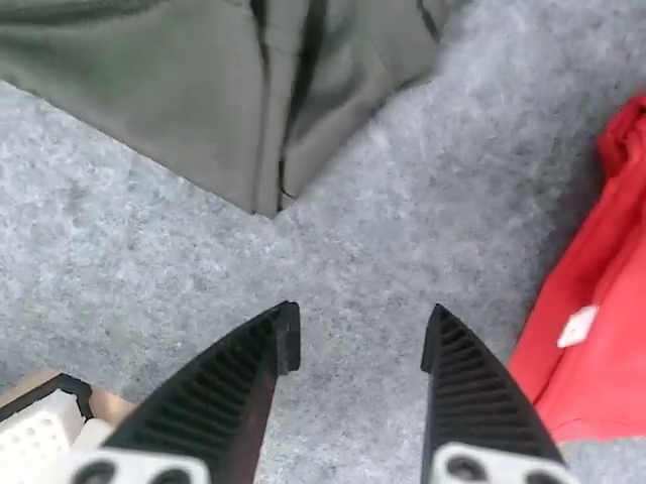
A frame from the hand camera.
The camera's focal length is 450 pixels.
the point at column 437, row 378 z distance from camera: 0.100 m
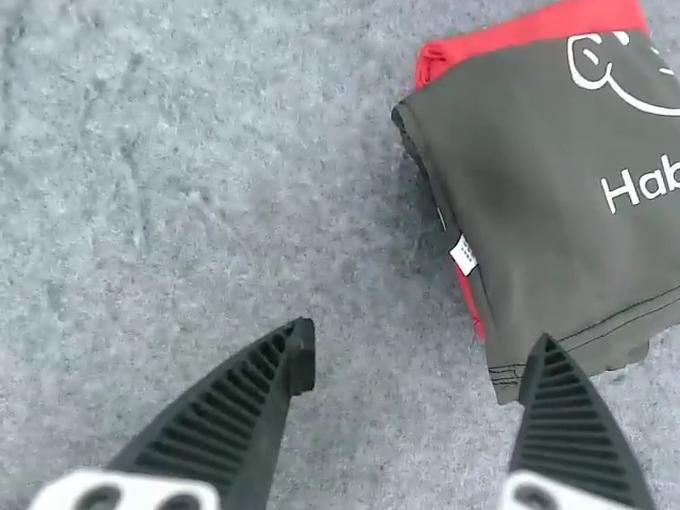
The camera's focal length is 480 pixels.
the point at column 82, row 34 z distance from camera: 0.229 m
